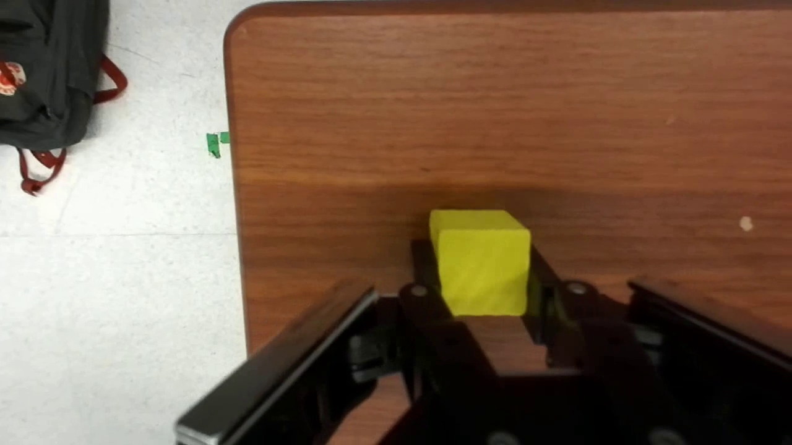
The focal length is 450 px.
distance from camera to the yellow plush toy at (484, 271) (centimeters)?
Relative to the camera, the yellow plush toy at (484, 271) sits at a depth of 14 centimeters.

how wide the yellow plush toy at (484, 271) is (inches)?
To grasp the yellow plush toy at (484, 271), the gripper must open about 1 inch.

